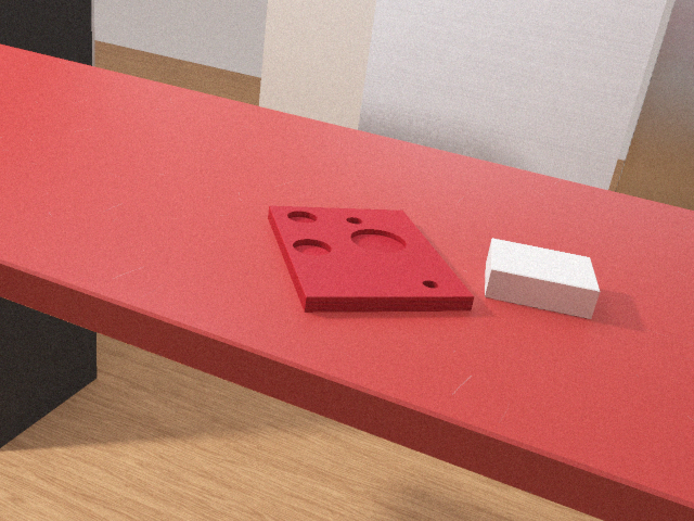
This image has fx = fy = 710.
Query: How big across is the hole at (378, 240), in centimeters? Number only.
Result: 4.5
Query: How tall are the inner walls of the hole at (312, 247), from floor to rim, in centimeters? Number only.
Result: 0.6
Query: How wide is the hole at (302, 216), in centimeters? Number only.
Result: 2.5
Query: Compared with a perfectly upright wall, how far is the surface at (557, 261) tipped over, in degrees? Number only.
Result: 90
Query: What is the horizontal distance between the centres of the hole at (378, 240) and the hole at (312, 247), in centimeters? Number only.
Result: 5.9
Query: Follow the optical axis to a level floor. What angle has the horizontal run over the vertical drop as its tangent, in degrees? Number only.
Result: 65
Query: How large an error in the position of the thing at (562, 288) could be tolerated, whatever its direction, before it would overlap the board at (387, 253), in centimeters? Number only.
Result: 1.9
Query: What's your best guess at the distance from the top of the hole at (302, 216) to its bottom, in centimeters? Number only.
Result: 0.5
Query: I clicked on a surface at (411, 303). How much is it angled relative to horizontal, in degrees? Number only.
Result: 90
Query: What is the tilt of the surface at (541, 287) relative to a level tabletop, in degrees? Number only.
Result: 90
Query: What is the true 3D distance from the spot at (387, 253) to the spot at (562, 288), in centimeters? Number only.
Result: 13.1
